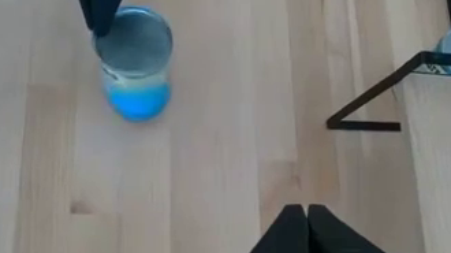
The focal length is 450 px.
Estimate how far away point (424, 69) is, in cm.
38.8
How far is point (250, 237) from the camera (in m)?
0.464
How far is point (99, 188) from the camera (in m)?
0.436
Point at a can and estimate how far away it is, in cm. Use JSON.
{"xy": [134, 49], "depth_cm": 38.3}
